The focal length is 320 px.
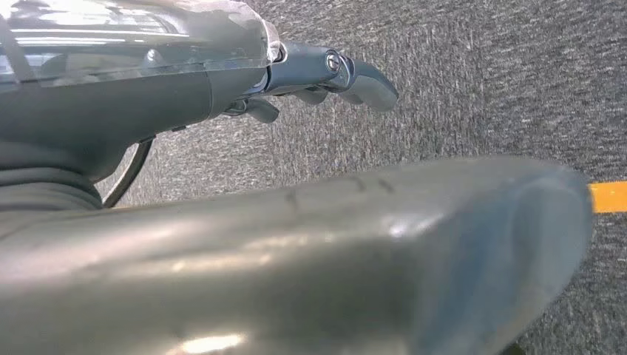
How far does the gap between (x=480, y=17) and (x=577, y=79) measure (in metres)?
0.092

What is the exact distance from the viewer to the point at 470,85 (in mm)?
279

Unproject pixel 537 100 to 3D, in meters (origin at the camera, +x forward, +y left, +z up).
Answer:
(0.254, -0.180, 0.060)

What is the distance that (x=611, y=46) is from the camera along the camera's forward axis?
23.1 centimetres

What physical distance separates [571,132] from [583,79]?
4.0 centimetres

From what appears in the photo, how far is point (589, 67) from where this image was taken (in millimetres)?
238

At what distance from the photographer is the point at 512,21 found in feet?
0.866

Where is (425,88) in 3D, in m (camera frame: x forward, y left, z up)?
(0.300, -0.105, 0.082)

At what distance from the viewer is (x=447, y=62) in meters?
0.289

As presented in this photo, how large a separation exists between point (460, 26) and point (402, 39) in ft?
0.170

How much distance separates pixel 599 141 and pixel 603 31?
0.081 m

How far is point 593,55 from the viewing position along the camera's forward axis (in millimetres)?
237

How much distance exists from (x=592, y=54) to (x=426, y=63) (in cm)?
12.1

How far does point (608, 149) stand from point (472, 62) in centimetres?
12.1

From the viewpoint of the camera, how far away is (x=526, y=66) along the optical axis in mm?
258

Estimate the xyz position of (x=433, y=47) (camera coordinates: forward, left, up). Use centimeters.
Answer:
(29.5, -11.1, 11.9)

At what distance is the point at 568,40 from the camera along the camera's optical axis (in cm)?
24.5

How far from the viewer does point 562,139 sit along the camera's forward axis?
0.246 metres
